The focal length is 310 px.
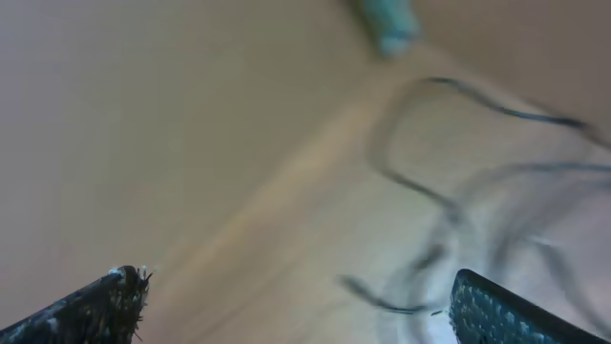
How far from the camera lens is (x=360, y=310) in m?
0.378

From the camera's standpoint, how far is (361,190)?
0.440 m

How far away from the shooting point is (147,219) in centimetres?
53.0

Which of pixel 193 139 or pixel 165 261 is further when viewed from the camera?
pixel 165 261

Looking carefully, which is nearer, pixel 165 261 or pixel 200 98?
pixel 200 98

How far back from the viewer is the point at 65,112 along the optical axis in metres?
0.366

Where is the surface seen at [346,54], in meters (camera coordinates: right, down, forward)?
(0.067, -0.180, 0.483)

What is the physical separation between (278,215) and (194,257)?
0.216 metres

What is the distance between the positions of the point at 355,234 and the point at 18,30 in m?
0.431

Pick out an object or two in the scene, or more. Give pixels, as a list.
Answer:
- cables (449, 220)

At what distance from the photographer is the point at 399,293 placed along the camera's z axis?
0.359m

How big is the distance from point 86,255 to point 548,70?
27.75 inches

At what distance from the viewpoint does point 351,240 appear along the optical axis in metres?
0.419

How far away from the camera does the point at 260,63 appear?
43.2cm

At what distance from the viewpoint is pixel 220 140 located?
488 mm

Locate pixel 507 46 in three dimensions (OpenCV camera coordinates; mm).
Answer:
(226, -137, 339)

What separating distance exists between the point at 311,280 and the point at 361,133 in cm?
22.9

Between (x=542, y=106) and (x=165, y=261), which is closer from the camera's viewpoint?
(x=542, y=106)
